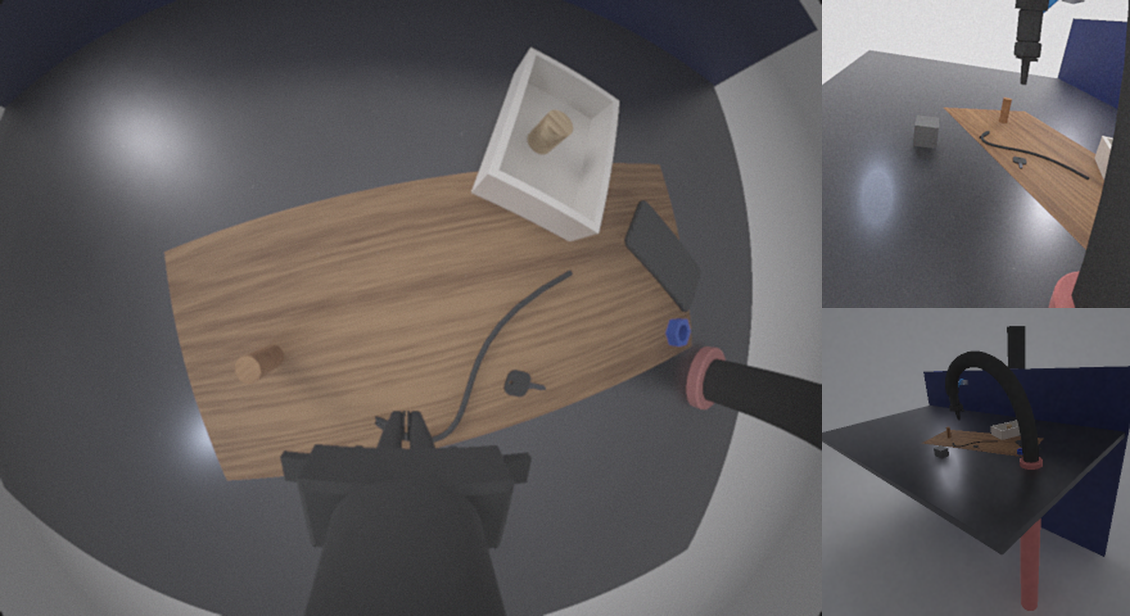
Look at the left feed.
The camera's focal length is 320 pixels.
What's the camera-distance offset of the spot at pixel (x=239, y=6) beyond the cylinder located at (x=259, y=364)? 0.033 metres
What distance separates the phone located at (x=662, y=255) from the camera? 0.290 metres
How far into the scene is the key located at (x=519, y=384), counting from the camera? 0.282 metres
